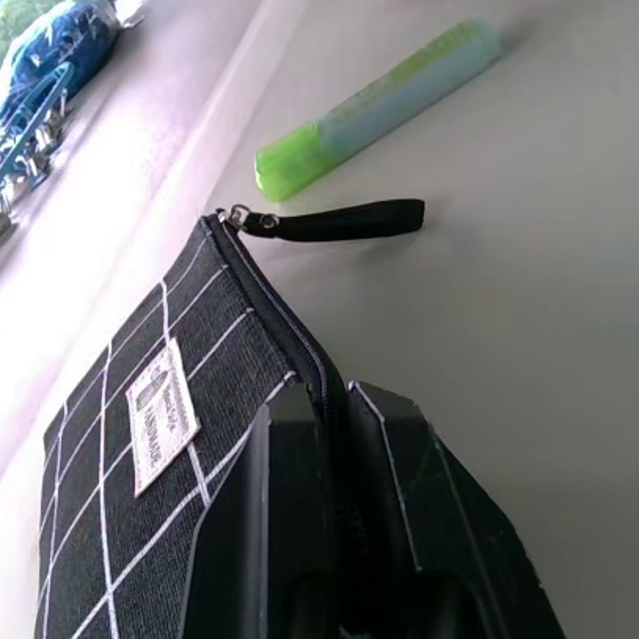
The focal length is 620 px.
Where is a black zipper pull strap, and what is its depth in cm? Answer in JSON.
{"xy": [398, 215], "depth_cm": 19.4}
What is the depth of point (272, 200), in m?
0.254
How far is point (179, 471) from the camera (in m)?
0.144
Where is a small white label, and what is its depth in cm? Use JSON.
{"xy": [164, 419], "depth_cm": 16.3}
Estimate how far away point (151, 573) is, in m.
0.133
